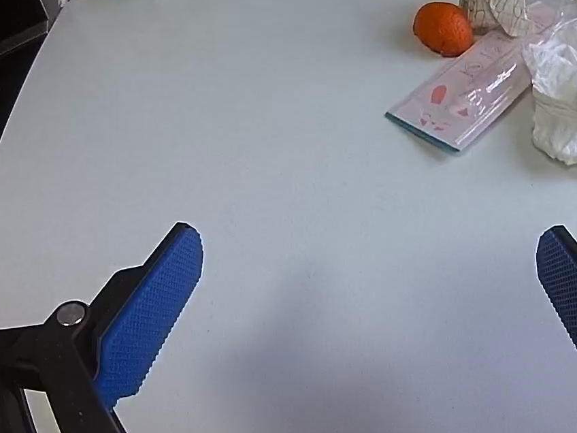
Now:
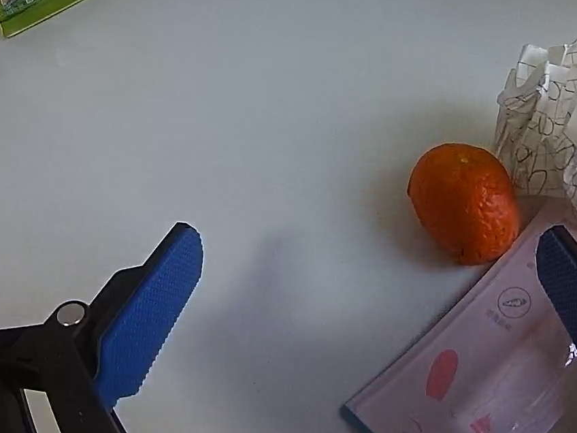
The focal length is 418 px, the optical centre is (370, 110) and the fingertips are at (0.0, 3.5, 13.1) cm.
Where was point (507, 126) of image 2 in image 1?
out of view
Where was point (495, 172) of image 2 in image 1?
[458, 11]
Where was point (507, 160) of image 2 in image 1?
[465, 9]
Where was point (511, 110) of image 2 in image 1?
out of view
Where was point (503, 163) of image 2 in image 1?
[462, 10]
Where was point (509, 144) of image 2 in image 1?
[465, 3]
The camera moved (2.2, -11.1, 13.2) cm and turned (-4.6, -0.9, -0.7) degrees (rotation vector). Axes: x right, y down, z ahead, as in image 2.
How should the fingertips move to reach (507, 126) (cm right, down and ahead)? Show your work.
Same point in image 1: out of view, so can't triangulate
Estimated depth ~ 14.9 cm
Right of the camera ~ 5.1 cm
Down from the camera ~ 0.6 cm
Offset = (right, down, depth) - fingertips = (5.1, 0.6, 14.9) - (0.0, 3.5, 13.1) = (5.1, -2.9, 1.8) cm
Between the fingers? no
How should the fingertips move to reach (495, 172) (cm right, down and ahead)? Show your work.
Same point in image 1: (458, 11)
Lens distortion: small
Corrected for the turn = (458, 11) rotated by (4.6, 0.9, 0.7) degrees = (468, -24)
Parallax in y = -24 - 172 = -196 px
Pixels from centre = -24 - 110 = -134 px
Depth = (focal length * move down - pixels from centre * move ahead) / parallax = (418 * (-11.1) - (-134) * 13.2) / (-196) = (-4639.8 - (-1768.8)) / (-196) = -2871 / (-196) = 14.6 cm
Right of the camera ~ 4.6 cm
Down from the camera ~ 2.3 cm
Offset = (right, down, depth) - fingertips = (4.6, 2.3, 14.6) - (0.0, 3.5, 13.1) = (4.6, -1.2, 1.5) cm
Between the fingers? no
